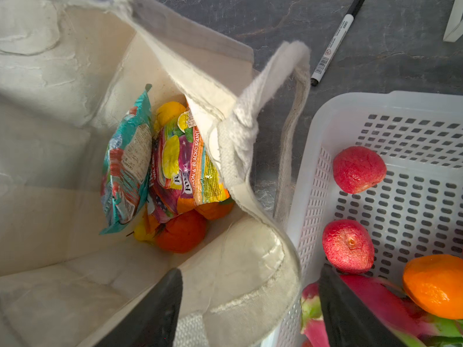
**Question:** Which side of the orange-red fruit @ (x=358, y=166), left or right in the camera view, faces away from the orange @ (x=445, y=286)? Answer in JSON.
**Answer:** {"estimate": "left"}

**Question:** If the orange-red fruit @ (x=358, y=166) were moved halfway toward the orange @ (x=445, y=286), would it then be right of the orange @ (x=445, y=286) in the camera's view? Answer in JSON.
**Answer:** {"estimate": "no"}

